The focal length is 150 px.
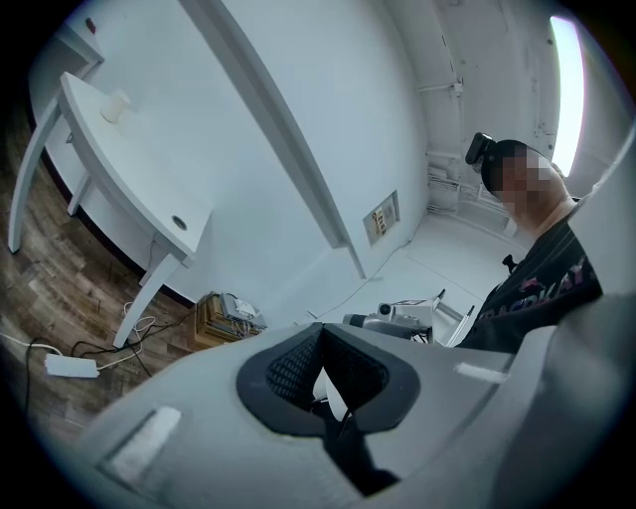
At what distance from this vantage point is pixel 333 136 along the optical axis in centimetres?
86.3

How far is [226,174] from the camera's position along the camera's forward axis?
0.758m

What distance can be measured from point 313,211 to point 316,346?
1.173 metres

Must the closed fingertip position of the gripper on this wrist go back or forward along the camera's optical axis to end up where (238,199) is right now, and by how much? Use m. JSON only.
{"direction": "forward", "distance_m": 0.754}

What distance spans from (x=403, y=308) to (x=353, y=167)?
111.8 cm

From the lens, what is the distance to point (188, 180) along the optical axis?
2.134ft

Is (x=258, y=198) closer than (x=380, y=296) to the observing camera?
Yes

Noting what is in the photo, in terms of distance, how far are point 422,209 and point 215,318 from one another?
108.06 inches

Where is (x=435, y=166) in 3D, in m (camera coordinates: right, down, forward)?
(1.507, -1.107, 1.543)

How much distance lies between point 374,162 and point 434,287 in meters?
1.541

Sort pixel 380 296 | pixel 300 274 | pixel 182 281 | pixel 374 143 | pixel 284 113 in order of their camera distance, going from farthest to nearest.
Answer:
pixel 380 296
pixel 300 274
pixel 374 143
pixel 182 281
pixel 284 113

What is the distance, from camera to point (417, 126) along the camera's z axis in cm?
122.0

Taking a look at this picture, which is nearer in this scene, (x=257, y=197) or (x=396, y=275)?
(x=257, y=197)

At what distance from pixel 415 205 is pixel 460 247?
86.8 centimetres

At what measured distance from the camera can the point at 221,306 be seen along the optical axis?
91.7 cm

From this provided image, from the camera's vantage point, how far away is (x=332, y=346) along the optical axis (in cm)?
9.2

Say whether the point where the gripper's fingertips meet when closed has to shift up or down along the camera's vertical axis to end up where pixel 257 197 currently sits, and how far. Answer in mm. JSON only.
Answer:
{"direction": "up", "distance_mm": 407}

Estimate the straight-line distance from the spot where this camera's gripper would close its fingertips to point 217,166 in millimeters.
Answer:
1016

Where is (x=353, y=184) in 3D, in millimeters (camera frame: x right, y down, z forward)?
(256, -525, 1123)

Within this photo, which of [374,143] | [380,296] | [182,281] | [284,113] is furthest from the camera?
[380,296]

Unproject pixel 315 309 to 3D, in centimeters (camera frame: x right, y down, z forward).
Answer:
(-6.4, 69.8, 170.7)

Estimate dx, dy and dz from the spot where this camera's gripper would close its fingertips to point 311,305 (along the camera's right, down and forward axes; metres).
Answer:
(-0.115, 0.572, 1.536)

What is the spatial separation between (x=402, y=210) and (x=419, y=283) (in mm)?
922

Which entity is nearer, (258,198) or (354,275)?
(258,198)

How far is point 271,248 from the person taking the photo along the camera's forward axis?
1152 millimetres

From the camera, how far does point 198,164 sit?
64.5 cm

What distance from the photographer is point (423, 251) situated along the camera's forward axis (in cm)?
185.2
